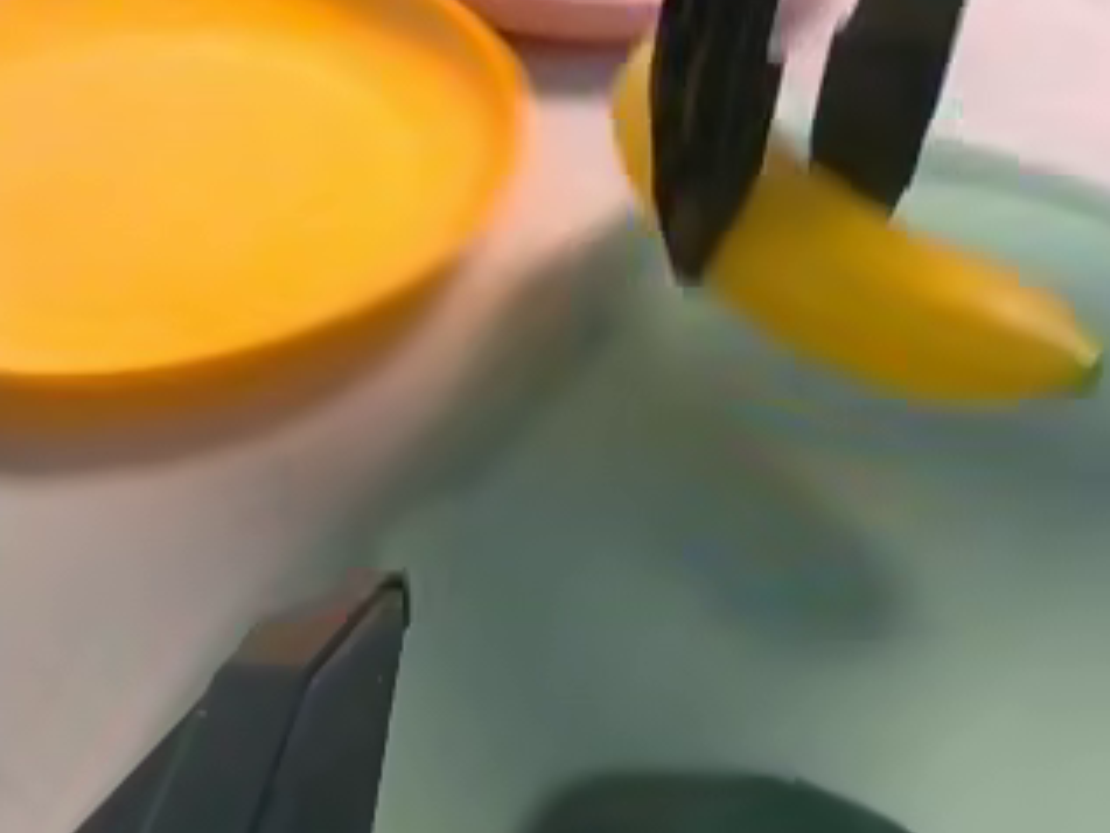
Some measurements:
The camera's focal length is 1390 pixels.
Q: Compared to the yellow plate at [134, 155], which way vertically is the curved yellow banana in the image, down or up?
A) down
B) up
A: A
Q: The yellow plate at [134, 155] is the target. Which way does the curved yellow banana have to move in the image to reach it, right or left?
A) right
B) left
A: B
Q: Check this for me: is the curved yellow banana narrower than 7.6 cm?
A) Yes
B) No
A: A
